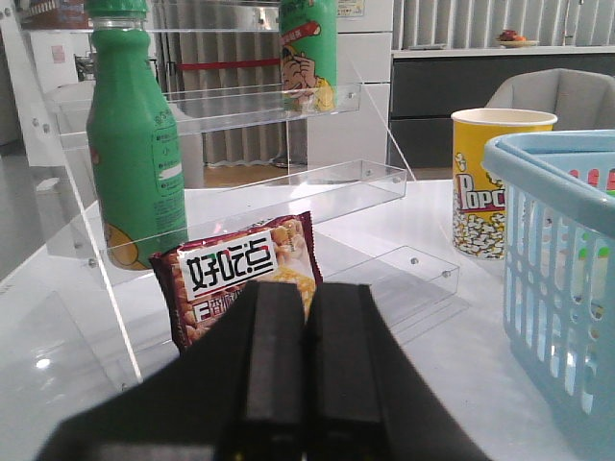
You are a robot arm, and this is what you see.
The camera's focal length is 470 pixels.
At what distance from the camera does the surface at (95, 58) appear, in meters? 0.380 meters.
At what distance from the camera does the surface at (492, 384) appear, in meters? 0.391 meters.
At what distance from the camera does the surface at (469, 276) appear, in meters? 0.569 meters.
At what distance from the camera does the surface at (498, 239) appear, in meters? 0.593 meters.
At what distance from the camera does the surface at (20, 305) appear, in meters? 0.528 meters.
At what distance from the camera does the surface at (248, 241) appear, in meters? 0.377 meters.
